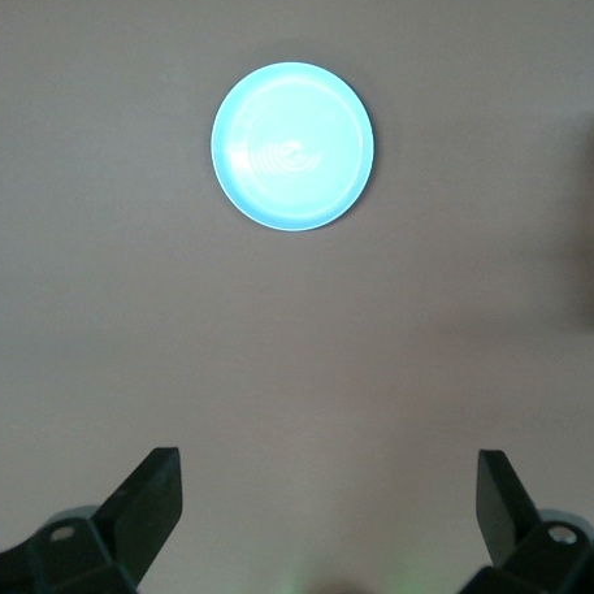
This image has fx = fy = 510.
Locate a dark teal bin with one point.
No dark teal bin in this image.
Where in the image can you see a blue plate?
293,146
